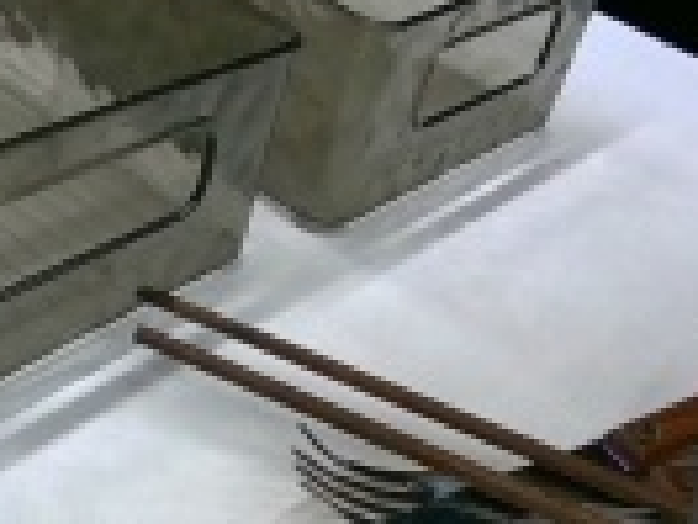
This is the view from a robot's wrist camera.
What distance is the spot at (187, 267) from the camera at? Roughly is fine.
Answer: 34 cm.
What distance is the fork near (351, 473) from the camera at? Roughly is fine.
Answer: 30 cm.
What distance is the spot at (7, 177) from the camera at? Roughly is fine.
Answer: 25 cm.
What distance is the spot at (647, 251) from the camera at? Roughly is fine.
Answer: 43 cm.
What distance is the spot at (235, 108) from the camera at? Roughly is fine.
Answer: 31 cm.
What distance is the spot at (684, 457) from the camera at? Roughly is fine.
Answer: 33 cm.
